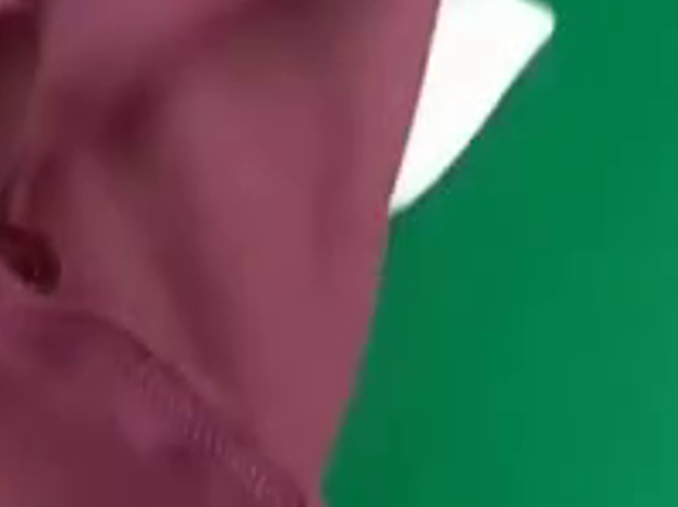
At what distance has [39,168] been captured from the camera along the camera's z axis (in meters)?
0.150

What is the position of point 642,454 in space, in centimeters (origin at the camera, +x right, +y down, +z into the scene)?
(5.2, 3.7, 21.2)

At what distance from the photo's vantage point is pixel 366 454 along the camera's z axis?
204mm

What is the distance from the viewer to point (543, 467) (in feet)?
0.684

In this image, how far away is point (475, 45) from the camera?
0.230 metres

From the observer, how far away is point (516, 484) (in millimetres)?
207

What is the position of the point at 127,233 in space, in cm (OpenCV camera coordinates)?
(-3.0, -0.3, 15.4)

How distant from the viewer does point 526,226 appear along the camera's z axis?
0.731 feet

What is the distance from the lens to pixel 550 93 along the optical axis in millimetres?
232

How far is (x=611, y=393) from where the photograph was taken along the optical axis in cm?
21.5

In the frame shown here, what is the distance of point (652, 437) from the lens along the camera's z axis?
8.39 inches

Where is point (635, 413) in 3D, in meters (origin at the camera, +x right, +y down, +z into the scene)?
(0.051, 0.029, 0.214)
